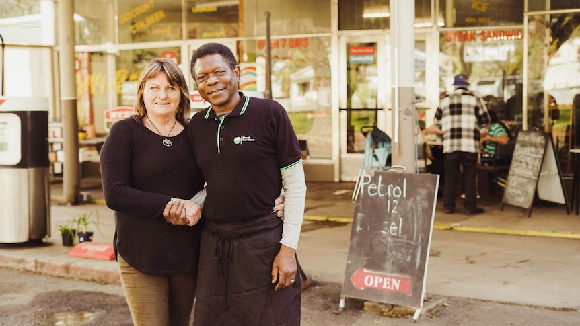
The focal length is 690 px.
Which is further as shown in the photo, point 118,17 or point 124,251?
point 118,17

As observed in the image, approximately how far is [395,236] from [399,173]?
0.50m

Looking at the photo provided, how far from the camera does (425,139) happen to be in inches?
403

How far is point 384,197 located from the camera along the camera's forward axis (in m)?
5.48

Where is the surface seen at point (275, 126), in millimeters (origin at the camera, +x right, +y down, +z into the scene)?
(-65, -167, 3123)

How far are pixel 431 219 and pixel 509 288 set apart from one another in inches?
50.1

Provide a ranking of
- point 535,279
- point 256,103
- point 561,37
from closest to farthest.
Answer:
1. point 256,103
2. point 535,279
3. point 561,37

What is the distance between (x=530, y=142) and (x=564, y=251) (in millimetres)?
2388

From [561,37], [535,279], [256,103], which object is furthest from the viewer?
[561,37]

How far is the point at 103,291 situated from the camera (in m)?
6.41

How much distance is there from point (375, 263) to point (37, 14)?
11410 millimetres

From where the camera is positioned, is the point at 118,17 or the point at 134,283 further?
the point at 118,17

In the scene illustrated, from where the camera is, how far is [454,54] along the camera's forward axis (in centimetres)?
1189

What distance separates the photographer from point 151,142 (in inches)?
128

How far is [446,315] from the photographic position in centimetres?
536

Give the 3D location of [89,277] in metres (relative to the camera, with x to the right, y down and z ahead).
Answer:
(-1.97, 1.13, 6.81)

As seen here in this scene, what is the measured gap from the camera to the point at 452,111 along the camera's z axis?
9562 mm

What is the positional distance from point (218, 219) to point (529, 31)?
9.47 meters

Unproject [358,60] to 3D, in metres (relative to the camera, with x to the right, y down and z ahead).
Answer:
(1.25, -1.87, 12.59)

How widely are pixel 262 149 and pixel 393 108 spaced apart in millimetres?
2792

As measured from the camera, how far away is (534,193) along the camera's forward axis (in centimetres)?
915

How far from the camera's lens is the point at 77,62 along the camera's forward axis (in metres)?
14.4
